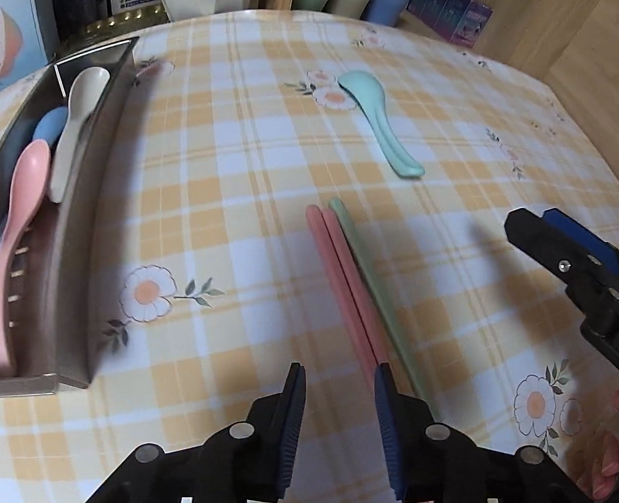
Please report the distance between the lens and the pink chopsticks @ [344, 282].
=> In camera coordinates, the pink chopsticks @ [344, 282] has a depth of 162 mm.
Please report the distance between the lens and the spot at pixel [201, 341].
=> In camera coordinates, the spot at pixel [201, 341] has a depth of 137 mm.
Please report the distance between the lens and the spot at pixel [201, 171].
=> In camera coordinates, the spot at pixel [201, 171] has a depth of 187 mm.
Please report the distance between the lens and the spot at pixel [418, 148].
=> In camera coordinates, the spot at pixel [418, 148] has a depth of 233 mm.
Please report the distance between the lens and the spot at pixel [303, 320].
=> In camera coordinates, the spot at pixel [303, 320] has a depth of 150 mm.
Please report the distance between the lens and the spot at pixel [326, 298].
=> In camera coordinates, the spot at pixel [326, 298] has a depth of 157 mm.
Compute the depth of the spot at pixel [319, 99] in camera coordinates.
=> Seen from the camera, the spot at pixel [319, 99] lies at a depth of 245 mm.
